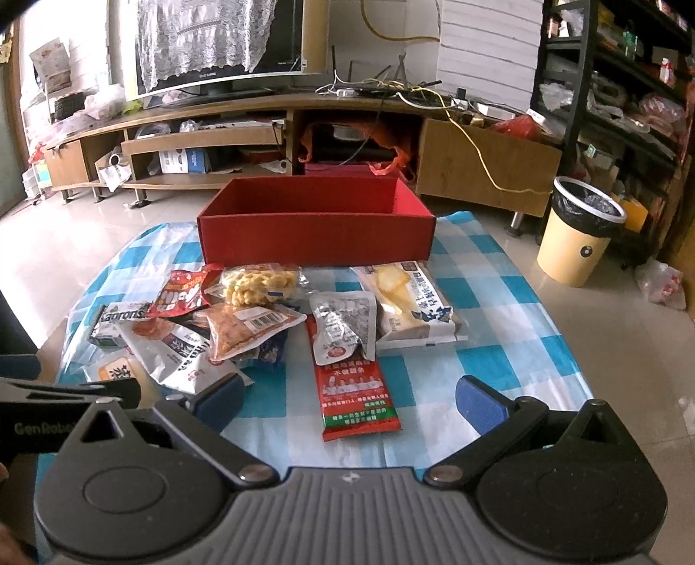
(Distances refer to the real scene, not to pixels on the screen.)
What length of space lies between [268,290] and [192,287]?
0.11 m

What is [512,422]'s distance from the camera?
0.07 metres

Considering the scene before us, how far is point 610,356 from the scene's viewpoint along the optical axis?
0.64 m

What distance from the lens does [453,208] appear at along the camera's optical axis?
1130mm

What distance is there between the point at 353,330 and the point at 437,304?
0.10 meters

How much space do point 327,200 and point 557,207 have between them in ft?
2.28

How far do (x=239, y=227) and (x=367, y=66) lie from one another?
1070mm

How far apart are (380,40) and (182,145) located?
2.708 feet

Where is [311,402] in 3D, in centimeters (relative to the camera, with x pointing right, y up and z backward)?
(-3.3, -8.3, -26.2)

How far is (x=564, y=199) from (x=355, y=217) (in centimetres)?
72.1

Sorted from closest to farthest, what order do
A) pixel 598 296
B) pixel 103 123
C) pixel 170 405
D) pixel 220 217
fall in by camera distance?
pixel 170 405, pixel 220 217, pixel 598 296, pixel 103 123

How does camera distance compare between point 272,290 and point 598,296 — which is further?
point 598,296

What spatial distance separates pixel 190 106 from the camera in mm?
904

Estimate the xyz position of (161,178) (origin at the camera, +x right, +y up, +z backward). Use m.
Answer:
(-0.740, 0.485, -1.043)

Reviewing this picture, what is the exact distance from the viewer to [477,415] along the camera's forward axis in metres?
0.11

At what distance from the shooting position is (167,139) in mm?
886

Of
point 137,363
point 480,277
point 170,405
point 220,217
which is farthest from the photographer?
point 480,277

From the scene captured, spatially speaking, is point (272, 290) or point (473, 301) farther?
point (473, 301)

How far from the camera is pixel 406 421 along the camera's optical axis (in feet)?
0.83

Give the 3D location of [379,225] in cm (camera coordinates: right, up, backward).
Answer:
(3.4, 8.9, -36.9)

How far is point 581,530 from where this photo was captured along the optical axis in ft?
0.11

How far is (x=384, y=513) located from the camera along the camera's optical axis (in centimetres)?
4.6

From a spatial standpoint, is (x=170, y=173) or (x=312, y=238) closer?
(x=312, y=238)
